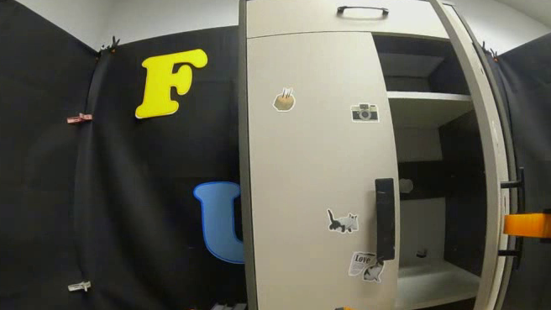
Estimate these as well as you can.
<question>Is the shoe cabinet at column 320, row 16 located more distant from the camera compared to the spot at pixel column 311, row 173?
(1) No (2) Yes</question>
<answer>(2)</answer>
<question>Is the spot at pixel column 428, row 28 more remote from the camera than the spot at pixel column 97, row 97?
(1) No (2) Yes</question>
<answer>(1)</answer>
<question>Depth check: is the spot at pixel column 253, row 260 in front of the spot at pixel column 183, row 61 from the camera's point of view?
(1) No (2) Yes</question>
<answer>(2)</answer>
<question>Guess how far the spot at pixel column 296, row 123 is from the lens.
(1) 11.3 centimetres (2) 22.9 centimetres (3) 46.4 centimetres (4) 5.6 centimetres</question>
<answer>(3)</answer>
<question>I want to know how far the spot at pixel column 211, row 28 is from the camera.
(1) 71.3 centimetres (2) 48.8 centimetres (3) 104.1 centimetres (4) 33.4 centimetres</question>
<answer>(3)</answer>
